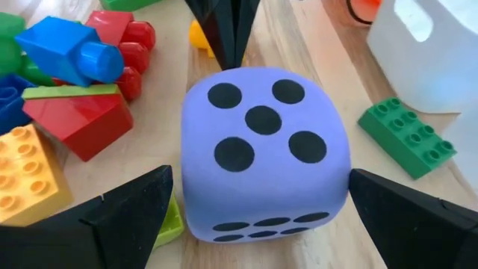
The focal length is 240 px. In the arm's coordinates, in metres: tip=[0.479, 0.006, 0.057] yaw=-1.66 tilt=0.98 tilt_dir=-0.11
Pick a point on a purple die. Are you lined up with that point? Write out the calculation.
Purple die: pixel (266, 160)
Going straight down, the gripper lands at: (262, 176)
Offset right in the picture ≈ 0.000 m
Offset up in the picture ≈ 0.002 m
Picture right, in the arm's axes = (cos(yaw), sin(yaw)) = (cos(-1.66), sin(-1.66)) = (-0.089, -0.996)
Picture up, in the arm's axes = (-sin(yaw), cos(yaw)) = (0.996, -0.089)
Move = offset right * picture right + offset up * picture up = 0.000 * (-0.089, -0.996) + 0.002 * (0.996, -0.089) = (0.002, 0.000) m
Target = tip + move = (0.479, 0.006) + (0.002, 0.000) = (0.481, 0.006) m
Length of the move = sqrt(0.002^2 + 0.000^2) = 0.002 m
Lined up (within 0.02 m)? 0.002 < 0.02, so yes
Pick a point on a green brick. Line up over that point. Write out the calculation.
Green brick: pixel (407, 138)
Going straight down, the gripper lands at: (262, 176)
Offset right in the picture ≈ 0.119 m
Offset up in the picture ≈ 0.058 m
Picture right, in the arm's axes = (cos(yaw), sin(yaw)) = (cos(-1.66), sin(-1.66)) = (-0.089, -0.996)
Picture up, in the arm's axes = (-sin(yaw), cos(yaw)) = (0.996, -0.089)
Move = offset right * picture right + offset up * picture up = 0.119 * (-0.089, -0.996) + 0.058 * (0.996, -0.089) = (0.047, -0.124) m
Target = tip + move = (0.479, 0.006) + (0.047, -0.124) = (0.526, -0.118) m
Length of the move = sqrt(0.047^2 + (-0.124)^2) = 0.133 m
Lined up before moving (within 0.02 m)? 0.133 >= 0.02, so no
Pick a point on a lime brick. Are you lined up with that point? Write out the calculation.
Lime brick: pixel (58, 92)
Going straight down, the gripper lands at: (262, 176)
Offset right in the picture ≈ -0.141 m
Offset up in the picture ≈ 0.078 m
Picture right, in the arm's axes = (cos(yaw), sin(yaw)) = (cos(-1.66), sin(-1.66)) = (-0.089, -0.996)
Picture up, in the arm's axes = (-sin(yaw), cos(yaw)) = (0.996, -0.089)
Move = offset right * picture right + offset up * picture up = -0.141 * (-0.089, -0.996) + 0.078 * (0.996, -0.089) = (0.090, 0.133) m
Target = tip + move = (0.479, 0.006) + (0.090, 0.133) = (0.569, 0.139) m
Length of the move = sqrt(0.090^2 + 0.133^2) = 0.161 m
Lined up (within 0.02 m)? 0.161 >= 0.02, so no
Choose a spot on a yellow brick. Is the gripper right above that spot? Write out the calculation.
Yellow brick: pixel (35, 194)
Going straight down, the gripper lands at: (262, 176)
Offset right in the picture ≈ -0.133 m
Offset up in the picture ≈ 0.006 m, ignoring height (the point only appears below the landing spot because of the viewpoint)
Picture right, in the arm's axes = (cos(yaw), sin(yaw)) = (cos(-1.66), sin(-1.66)) = (-0.089, -0.996)
Picture up, in the arm's axes = (-sin(yaw), cos(yaw)) = (0.996, -0.089)
Move = offset right * picture right + offset up * picture up = -0.133 * (-0.089, -0.996) + 0.006 * (0.996, -0.089) = (0.018, 0.132) m
Target = tip + move = (0.479, 0.006) + (0.018, 0.132) = (0.497, 0.138) m
Length of the move = sqrt(0.018^2 + 0.132^2) = 0.133 m
Lined up (within 0.02 m)? 0.133 >= 0.02, so no
